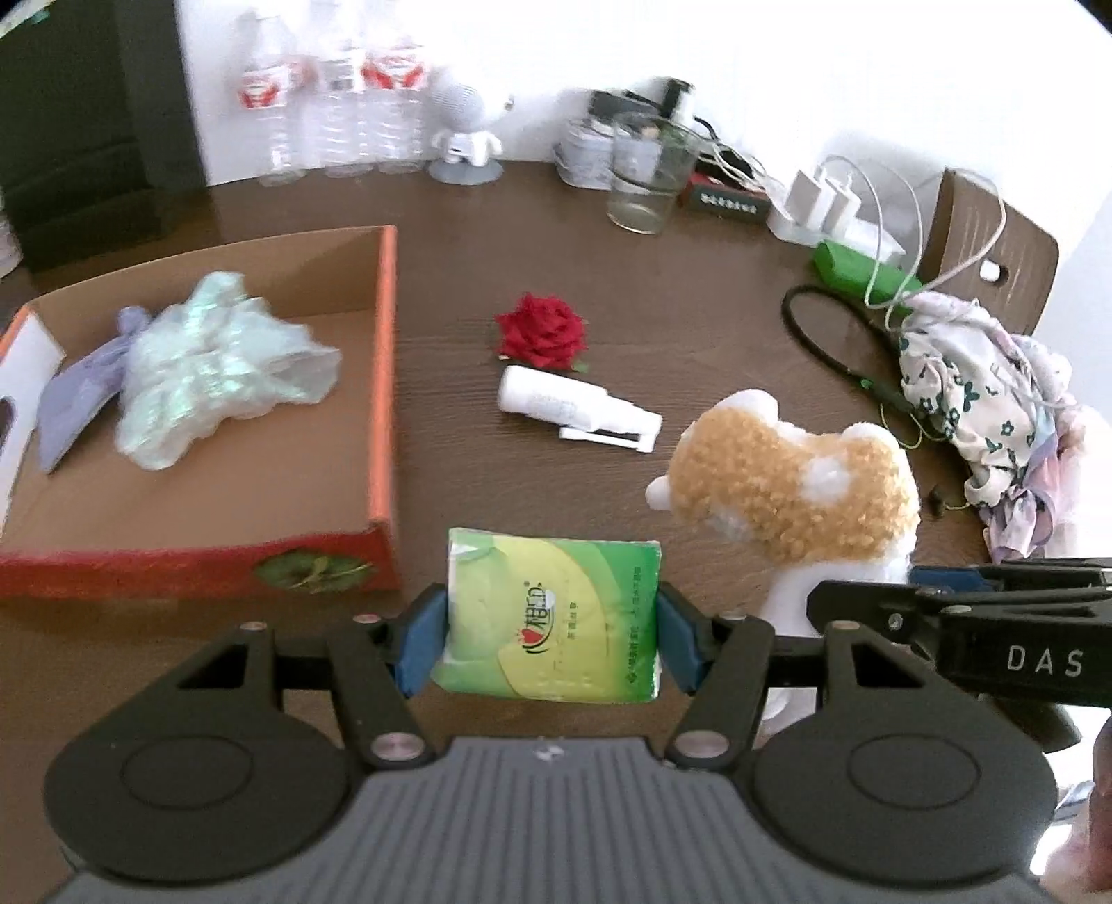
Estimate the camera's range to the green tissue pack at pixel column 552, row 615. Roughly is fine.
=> Roughly 0.14 m from the viewpoint.
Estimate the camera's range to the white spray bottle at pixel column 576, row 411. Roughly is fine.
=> Roughly 0.31 m from the viewpoint.
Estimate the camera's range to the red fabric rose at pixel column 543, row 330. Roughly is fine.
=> Roughly 0.33 m from the viewpoint.
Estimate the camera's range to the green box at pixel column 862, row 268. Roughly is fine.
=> Roughly 0.47 m from the viewpoint.
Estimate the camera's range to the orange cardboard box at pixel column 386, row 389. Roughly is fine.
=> Roughly 0.24 m from the viewpoint.
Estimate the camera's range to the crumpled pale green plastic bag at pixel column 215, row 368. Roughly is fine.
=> Roughly 0.26 m from the viewpoint.
